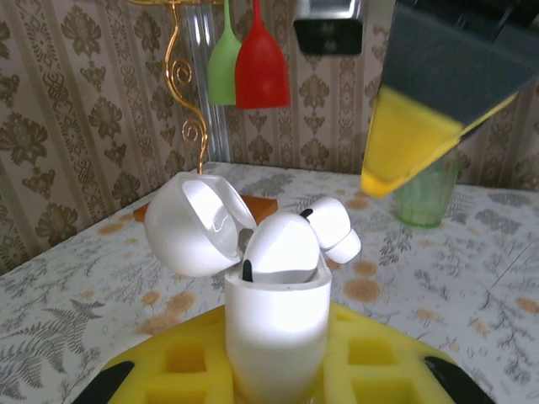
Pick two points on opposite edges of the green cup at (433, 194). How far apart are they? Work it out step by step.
Actual size ≈ 9.3 cm
Edge pixels: (400, 219), (455, 179)
Size in pixels = √((455 − 400)² + (219 − 179)²) = 68 px
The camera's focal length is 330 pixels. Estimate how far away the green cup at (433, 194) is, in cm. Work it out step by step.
Depth = focal length × actual size / size in pixels = 330 × 9.3 / 68 = 45.1 cm
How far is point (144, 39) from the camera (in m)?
0.624
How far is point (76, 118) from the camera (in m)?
0.523
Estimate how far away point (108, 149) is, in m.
0.582
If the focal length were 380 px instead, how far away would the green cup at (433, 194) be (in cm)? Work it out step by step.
Depth = focal length × actual size / size in pixels = 380 × 9.3 / 68 = 52.0 cm
